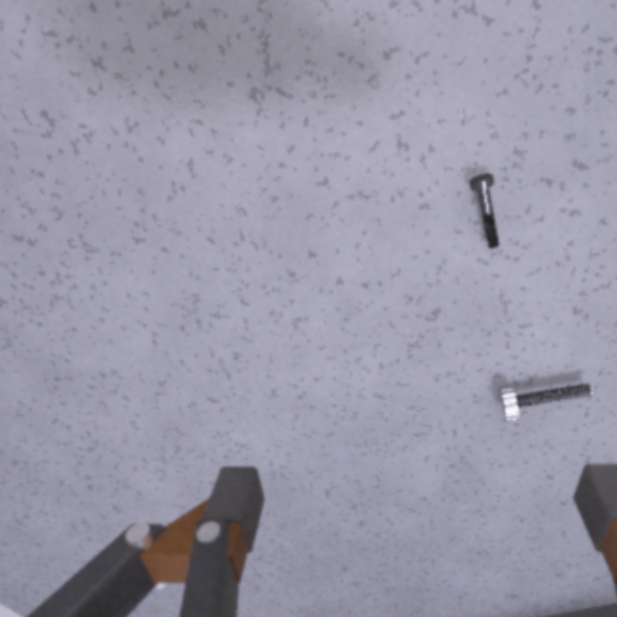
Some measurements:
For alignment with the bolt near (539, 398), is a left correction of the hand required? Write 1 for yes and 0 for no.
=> 0
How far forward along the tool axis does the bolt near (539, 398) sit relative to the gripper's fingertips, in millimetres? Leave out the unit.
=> 198
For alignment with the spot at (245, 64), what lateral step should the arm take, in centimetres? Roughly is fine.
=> left 9
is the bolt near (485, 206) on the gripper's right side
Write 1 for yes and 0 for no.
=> 1
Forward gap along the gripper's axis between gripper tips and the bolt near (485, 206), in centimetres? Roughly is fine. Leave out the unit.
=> 21
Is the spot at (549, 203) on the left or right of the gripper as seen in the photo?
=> right
